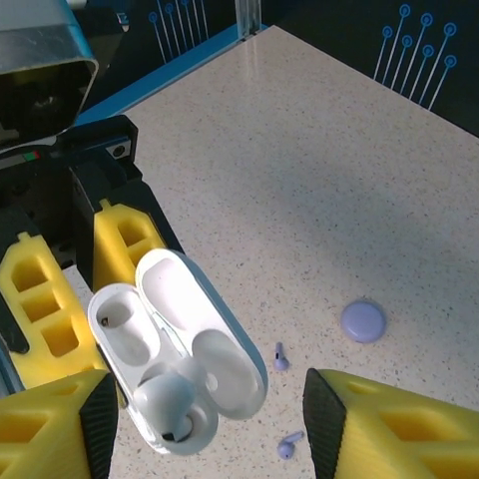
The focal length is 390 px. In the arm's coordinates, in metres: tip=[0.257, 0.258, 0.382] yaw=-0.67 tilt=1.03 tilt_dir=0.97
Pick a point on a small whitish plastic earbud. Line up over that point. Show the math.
Small whitish plastic earbud: at (280, 363)
Going straight down, the gripper lands at: (218, 403)
Gap right in the picture ~ 0.037 m
Gap up in the picture ~ 0.105 m
Picture right, in the arm's axes = (cos(yaw), sin(yaw)) = (cos(-0.67), sin(-0.67)) = (0.784, -0.621)
Picture up, in the arm's axes = (-sin(yaw), cos(yaw)) = (0.621, 0.784)
Move = gap right * picture right + gap up * picture up = 0.037 * (0.784, -0.621) + 0.105 * (0.621, 0.784) = (0.094, 0.059) m
Goal = tip + move = (0.257, 0.258) + (0.094, 0.059) = (0.351, 0.317) m
Distance to move = sqrt(0.094**2 + 0.059**2) = 0.111 m
Lined up already (within 0.02 m)? 0.111 >= 0.02, so no
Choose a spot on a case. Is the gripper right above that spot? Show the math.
Case: at (161, 321)
Going straight down, the gripper lands at: (218, 403)
Gap right in the picture ~ -0.020 m
Gap up in the picture ~ 0.028 m
Picture right, in the arm's axes = (cos(yaw), sin(yaw)) = (cos(-0.67), sin(-0.67)) = (0.784, -0.621)
Picture up, in the arm's axes = (-sin(yaw), cos(yaw)) = (0.621, 0.784)
Move = gap right * picture right + gap up * picture up = -0.020 * (0.784, -0.621) + 0.028 * (0.621, 0.784) = (0.002, 0.034) m
Goal = tip + move = (0.257, 0.258) + (0.002, 0.034) = (0.259, 0.292) m
Distance to move = sqrt(0.002**2 + 0.034**2) = 0.034 m
Lined up (within 0.02 m)? 0.034 >= 0.02, so no
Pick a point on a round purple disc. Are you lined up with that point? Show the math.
Round purple disc: at (363, 319)
Going straight down, the gripper lands at: (218, 403)
Gap right in the picture ~ 0.136 m
Gap up in the picture ~ 0.146 m
Picture right, in the arm's axes = (cos(yaw), sin(yaw)) = (cos(-0.67), sin(-0.67)) = (0.784, -0.621)
Picture up, in the arm's axes = (-sin(yaw), cos(yaw)) = (0.621, 0.784)
Move = gap right * picture right + gap up * picture up = 0.136 * (0.784, -0.621) + 0.146 * (0.621, 0.784) = (0.197, 0.030) m
Goal = tip + move = (0.257, 0.258) + (0.197, 0.030) = (0.454, 0.288) m
Distance to move = sqrt(0.197**2 + 0.030**2) = 0.199 m
Lined up (within 0.02 m)? 0.199 >= 0.02, so no
